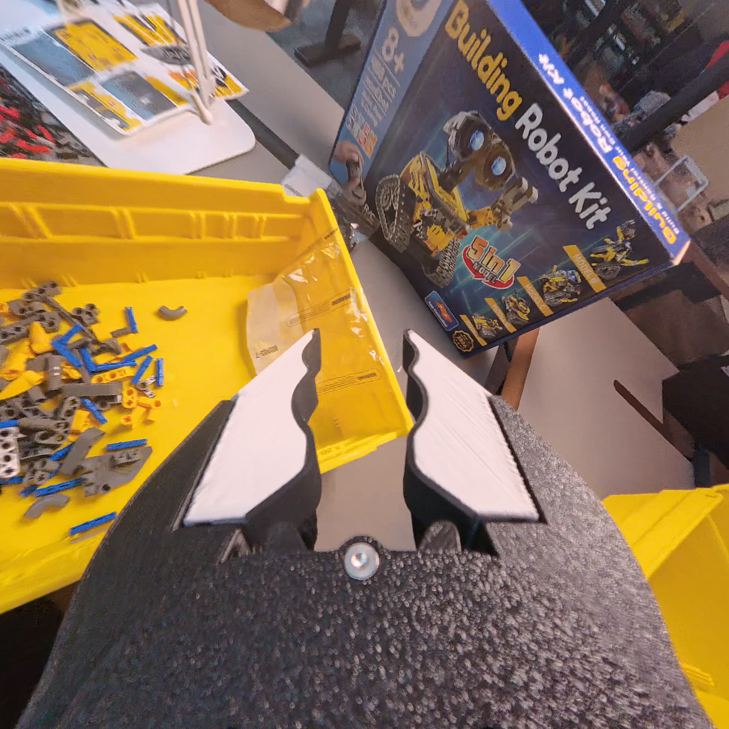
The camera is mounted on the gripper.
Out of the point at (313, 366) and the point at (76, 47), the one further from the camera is the point at (76, 47).
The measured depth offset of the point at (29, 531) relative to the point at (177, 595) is 0.143 metres.
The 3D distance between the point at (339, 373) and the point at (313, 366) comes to 0.142 metres.
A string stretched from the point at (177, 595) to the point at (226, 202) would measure 0.251 metres.
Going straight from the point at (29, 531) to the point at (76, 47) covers 0.428 metres.
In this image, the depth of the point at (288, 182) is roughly 0.348 metres.
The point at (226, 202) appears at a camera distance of 0.229 metres.
